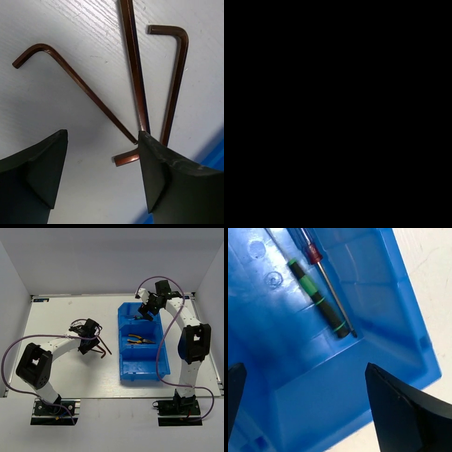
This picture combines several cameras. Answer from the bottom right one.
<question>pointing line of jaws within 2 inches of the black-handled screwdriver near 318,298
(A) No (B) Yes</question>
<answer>B</answer>
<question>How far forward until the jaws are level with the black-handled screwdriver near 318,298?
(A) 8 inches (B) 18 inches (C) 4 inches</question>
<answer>C</answer>
